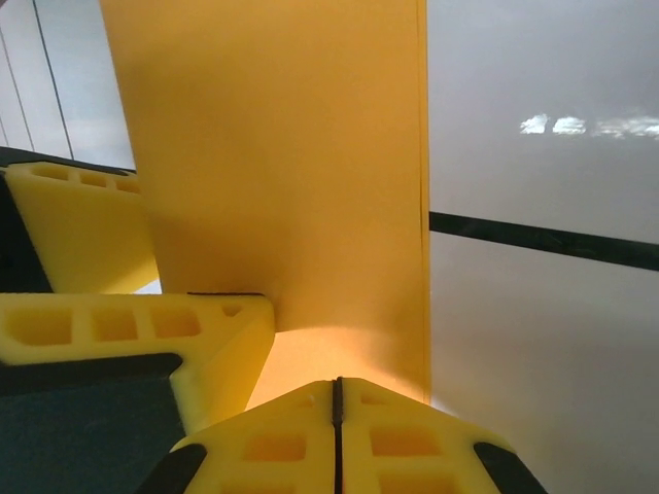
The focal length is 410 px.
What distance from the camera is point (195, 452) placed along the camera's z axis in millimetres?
62

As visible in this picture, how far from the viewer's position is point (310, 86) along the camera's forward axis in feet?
0.290

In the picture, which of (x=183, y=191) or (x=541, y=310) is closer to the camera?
(x=541, y=310)

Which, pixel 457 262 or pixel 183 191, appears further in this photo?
pixel 183 191

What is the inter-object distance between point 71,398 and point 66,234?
0.082 meters

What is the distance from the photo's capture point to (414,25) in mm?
73

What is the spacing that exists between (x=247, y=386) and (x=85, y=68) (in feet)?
0.582

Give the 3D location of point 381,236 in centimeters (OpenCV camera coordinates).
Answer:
(1.2, -0.3, 9.1)

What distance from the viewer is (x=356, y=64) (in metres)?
0.082

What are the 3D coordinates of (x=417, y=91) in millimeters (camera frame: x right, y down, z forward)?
(17, -30, 76)

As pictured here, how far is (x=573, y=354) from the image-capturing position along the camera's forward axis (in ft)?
0.226

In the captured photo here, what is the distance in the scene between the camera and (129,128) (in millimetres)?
116

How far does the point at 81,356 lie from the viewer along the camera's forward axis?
67 mm

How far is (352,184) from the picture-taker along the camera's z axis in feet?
0.298

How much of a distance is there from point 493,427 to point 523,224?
0.145 feet

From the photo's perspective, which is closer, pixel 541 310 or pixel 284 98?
pixel 541 310

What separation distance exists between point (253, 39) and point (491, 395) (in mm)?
92

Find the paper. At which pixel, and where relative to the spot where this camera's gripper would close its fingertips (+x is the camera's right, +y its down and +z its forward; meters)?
(289, 166), offset (-0.011, -0.055, 0.004)
